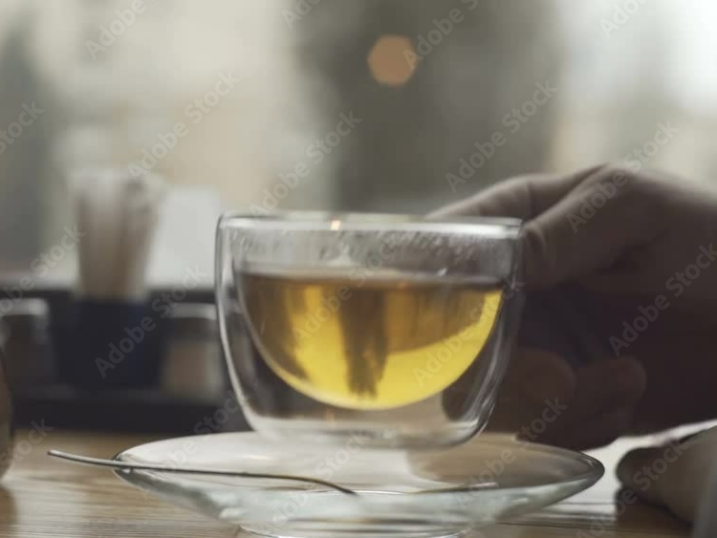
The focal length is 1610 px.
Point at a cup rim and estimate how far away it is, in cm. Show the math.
Location: (371, 222)
Endpoints: (219, 219), (523, 225)
Apparent size = sqrt((523 - 219)^2 + (225 - 219)^2) = 304 px
Physical size: about 9.5 cm
Distance from the camera = focal length * physical size / apparent size = 1610 * 9.5 / 304 = 50.3 cm
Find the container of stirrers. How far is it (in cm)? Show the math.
Location: (114, 282)
Endpoints: (112, 387), (118, 167)
Apparent size = sqrt((118 - 112)^2 + (387 - 167)^2) = 220 px
Physical size: about 10.4 cm
Distance from the camera = focal length * physical size / apparent size = 1610 * 10.4 / 220 = 76.1 cm
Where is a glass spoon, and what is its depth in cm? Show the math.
Location: (242, 473)
Endpoints: (51, 454), (494, 484)
Apparent size = sqrt((494 - 51)^2 + (484 - 454)^2) = 444 px
Physical size: about 12.3 cm
Distance from the camera = focal length * physical size / apparent size = 1610 * 12.3 / 444 = 44.6 cm
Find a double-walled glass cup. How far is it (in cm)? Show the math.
Location: (368, 324)
Endpoints: (219, 315), (514, 330)
Apparent size = sqrt((514 - 219)^2 + (330 - 315)^2) = 295 px
Physical size: about 9.3 cm
Distance from the camera = focal length * physical size / apparent size = 1610 * 9.3 / 295 = 50.8 cm
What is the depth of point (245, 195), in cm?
97.4
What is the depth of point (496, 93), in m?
0.960
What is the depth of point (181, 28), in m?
0.990
